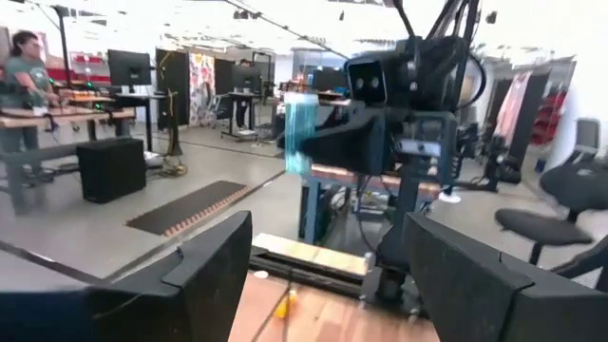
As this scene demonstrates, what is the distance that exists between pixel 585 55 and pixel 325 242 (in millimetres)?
4149

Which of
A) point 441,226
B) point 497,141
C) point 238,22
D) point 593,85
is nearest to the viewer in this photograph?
point 441,226

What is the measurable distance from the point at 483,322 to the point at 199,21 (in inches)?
216.06

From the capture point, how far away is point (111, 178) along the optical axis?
2870 mm

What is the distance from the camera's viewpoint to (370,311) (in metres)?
0.659

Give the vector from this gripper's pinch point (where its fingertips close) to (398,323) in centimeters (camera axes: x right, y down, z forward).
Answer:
(18.1, 29.0, 52.1)

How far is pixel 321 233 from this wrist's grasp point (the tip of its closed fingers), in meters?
2.247

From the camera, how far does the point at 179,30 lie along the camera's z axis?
4741 mm

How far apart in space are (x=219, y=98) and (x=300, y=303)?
16.419ft

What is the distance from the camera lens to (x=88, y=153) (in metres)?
2.710

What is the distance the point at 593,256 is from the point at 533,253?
1.747 metres

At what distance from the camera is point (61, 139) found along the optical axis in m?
2.879

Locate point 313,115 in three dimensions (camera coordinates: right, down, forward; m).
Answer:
(0.005, -0.039, 0.207)

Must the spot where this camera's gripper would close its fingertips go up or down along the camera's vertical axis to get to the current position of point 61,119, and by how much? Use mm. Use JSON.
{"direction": "up", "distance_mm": 467}

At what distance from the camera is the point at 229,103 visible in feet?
17.208

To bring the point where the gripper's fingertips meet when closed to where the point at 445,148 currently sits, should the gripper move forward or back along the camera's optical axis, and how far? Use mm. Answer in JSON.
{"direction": "forward", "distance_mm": 140}

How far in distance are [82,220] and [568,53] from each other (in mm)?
5812

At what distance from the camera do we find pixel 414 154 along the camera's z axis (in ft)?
0.831

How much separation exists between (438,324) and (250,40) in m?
5.320

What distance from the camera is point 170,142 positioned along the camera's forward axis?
4.097 m

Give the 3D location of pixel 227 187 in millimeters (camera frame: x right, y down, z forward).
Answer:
(-908, 165, 3568)

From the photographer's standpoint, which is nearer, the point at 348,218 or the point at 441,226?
the point at 441,226

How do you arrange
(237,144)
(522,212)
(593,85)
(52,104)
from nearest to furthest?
1. (522,212)
2. (52,104)
3. (593,85)
4. (237,144)

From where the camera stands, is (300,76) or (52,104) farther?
(300,76)

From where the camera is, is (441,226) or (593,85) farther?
(593,85)

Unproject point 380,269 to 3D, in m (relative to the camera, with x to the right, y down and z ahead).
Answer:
(0.185, 0.238, 0.761)

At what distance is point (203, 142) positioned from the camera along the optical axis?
5.312m
